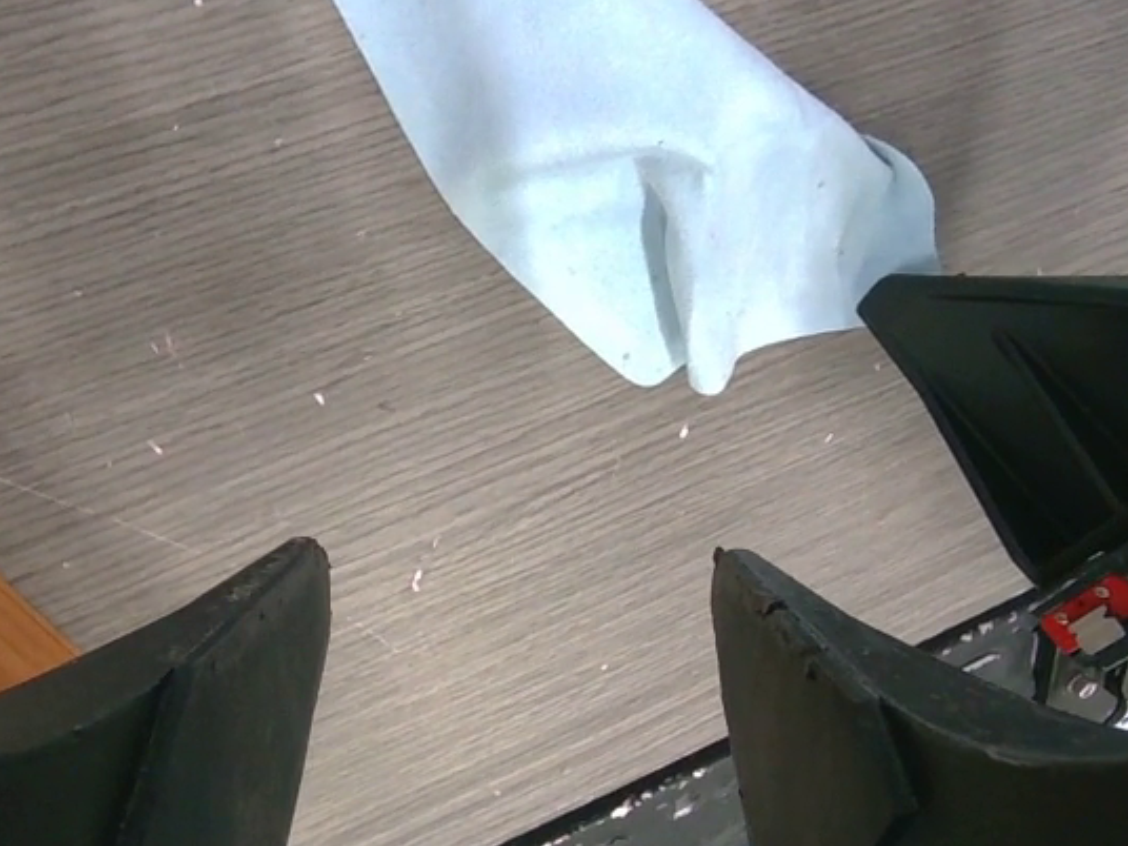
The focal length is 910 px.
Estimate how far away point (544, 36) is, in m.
0.176
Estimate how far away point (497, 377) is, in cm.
20.9
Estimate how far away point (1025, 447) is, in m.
0.198
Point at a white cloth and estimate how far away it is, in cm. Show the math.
Pixel: (666, 188)
Endpoints: (500, 260), (702, 4)
Apparent size = √((702 - 500)² + (260 - 4)²) = 326 px
Actual size ≈ 6.4 cm
Distance from the camera = focal length · actual size / apparent size = 910 · 6.4 / 326 = 17.9 cm
